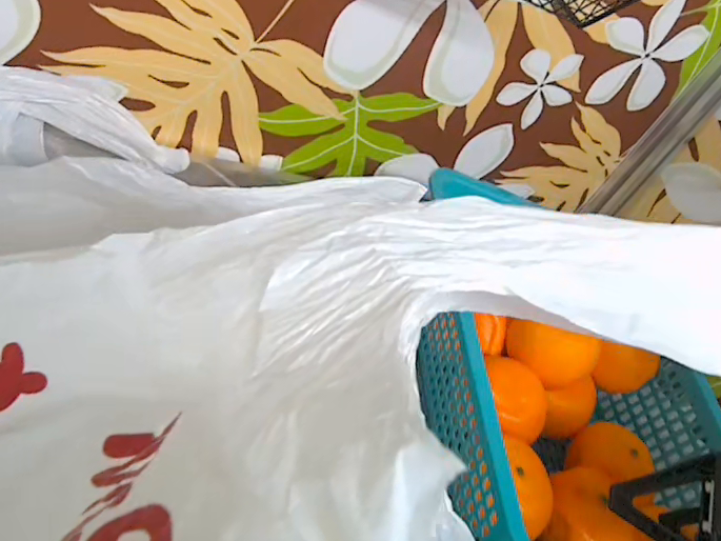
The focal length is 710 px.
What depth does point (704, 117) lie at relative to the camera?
2.714 feet

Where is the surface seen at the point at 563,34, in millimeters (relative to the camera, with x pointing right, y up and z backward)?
(208, 227, -704)

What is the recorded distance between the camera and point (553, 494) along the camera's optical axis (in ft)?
1.62

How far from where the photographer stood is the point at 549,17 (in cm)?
68.4

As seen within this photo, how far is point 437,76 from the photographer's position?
69.4 centimetres

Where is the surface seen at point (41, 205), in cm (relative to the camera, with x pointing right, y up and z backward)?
(-16.4, 3.2, -37.0)

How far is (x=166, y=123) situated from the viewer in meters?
0.64

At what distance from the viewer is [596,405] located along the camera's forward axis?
0.61 meters

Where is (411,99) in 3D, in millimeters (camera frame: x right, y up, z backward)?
(52, 163, -706)

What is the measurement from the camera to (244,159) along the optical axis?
69.7cm

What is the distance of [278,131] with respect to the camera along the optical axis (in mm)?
685

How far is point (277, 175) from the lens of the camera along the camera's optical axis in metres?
0.71

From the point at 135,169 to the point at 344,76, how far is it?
0.30m

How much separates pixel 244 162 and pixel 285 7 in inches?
6.33
